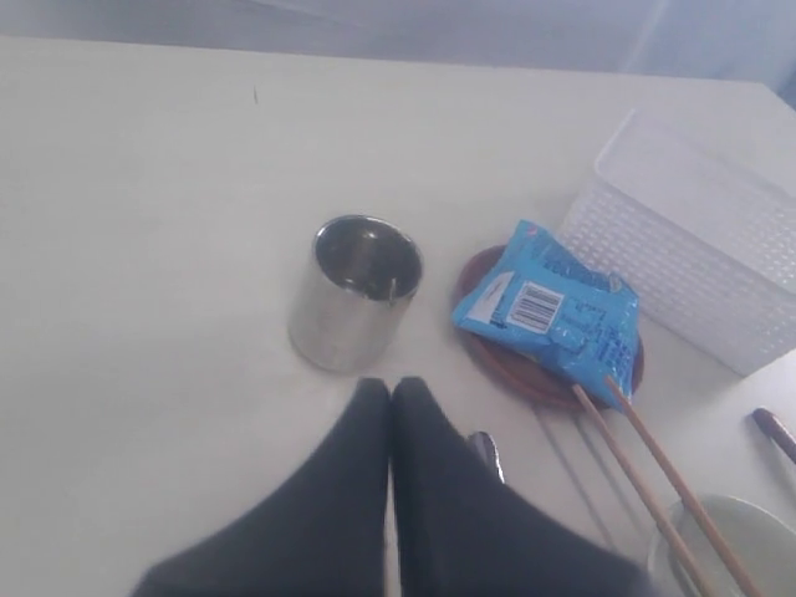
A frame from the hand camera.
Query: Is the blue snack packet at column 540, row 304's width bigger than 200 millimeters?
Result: Nope
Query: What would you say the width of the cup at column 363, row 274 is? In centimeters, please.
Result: 6.1
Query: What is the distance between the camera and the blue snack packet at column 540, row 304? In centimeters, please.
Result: 41.2
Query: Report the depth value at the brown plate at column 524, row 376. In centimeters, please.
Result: 41.9
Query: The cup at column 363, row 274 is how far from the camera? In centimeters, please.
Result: 37.9
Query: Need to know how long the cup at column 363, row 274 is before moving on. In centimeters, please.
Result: 9.8
